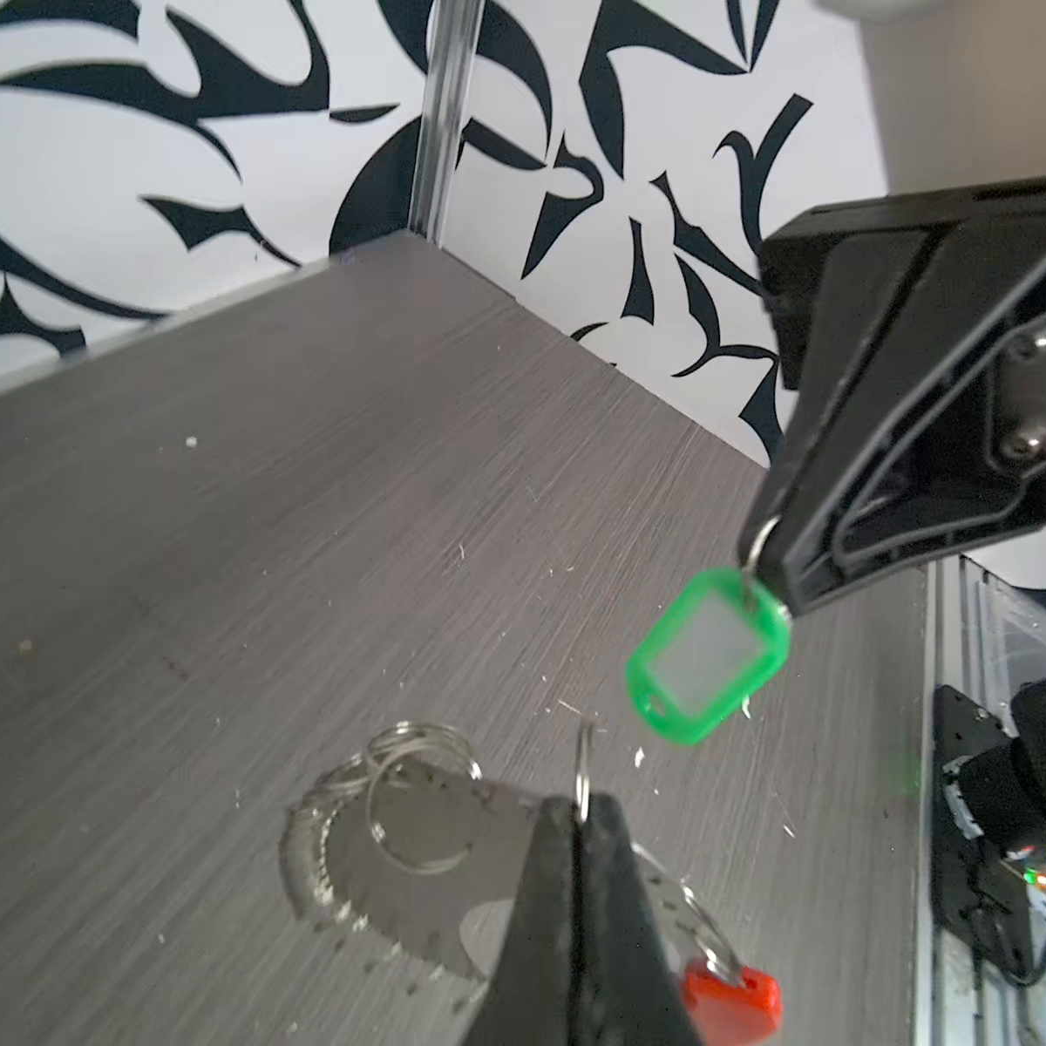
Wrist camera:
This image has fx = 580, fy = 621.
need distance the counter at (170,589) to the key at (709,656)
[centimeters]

Roughly 37.5 centimeters

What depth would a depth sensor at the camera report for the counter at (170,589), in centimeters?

Roughly 36.3 centimeters

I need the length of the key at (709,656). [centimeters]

Roughly 3.6 centimeters

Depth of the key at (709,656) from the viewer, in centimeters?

Roughly 11.1 centimeters

